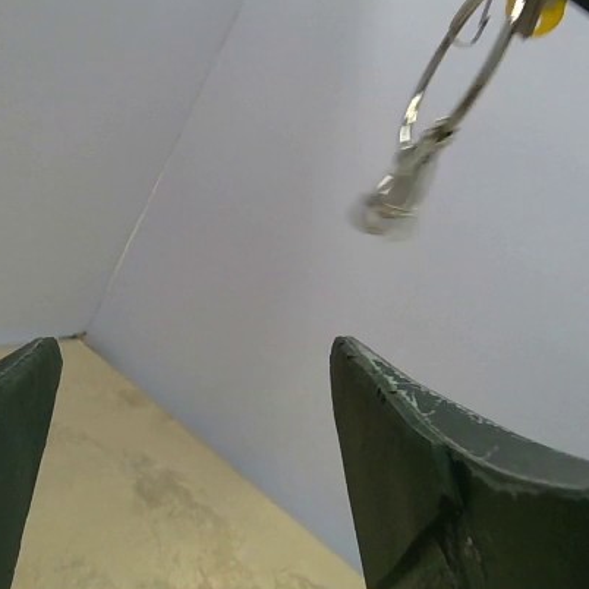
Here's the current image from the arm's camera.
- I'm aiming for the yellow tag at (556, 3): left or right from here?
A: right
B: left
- A
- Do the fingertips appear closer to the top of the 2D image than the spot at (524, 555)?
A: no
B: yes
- B
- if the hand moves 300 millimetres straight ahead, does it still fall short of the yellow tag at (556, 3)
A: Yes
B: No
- B
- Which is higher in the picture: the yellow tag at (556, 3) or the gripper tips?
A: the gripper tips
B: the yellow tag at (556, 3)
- B
